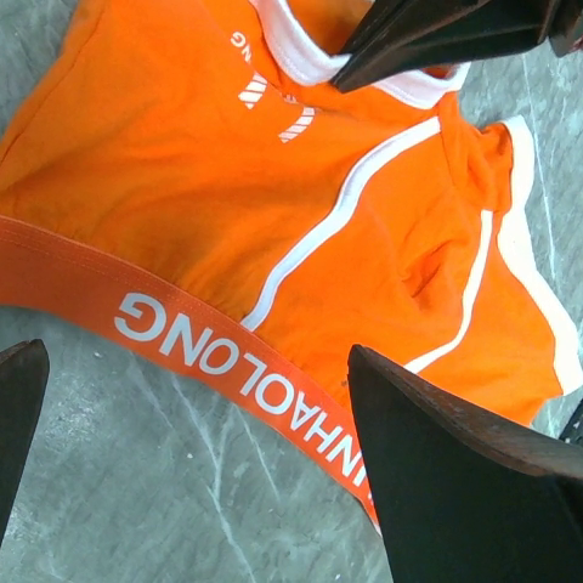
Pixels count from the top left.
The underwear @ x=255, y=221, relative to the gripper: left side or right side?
I'd say right.
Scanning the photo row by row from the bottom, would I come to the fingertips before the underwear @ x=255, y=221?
Yes.
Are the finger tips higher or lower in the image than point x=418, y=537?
The finger tips are higher in the image.
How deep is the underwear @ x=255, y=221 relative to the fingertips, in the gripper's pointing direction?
Something like 7.9 centimeters.
